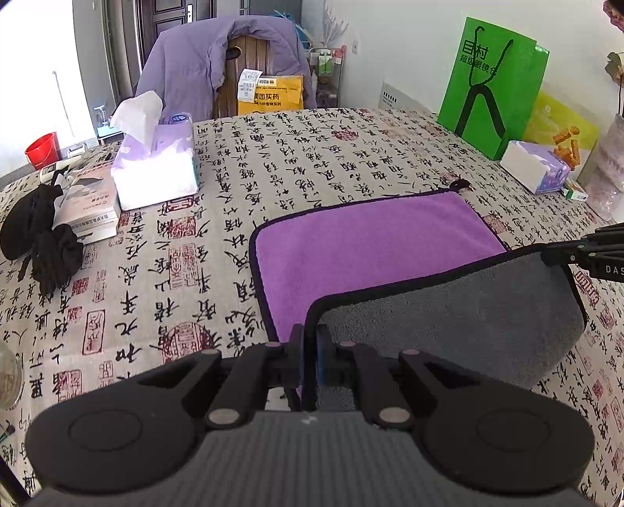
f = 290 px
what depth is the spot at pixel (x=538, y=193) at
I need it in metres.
0.411 metres
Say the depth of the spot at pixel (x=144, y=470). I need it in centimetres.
3.6 centimetres
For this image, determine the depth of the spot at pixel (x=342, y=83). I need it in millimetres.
1788 millimetres
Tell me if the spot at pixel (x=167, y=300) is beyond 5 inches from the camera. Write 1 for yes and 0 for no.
1
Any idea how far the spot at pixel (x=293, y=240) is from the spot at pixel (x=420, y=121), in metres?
0.461 metres
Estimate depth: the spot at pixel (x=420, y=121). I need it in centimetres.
55.6 centimetres
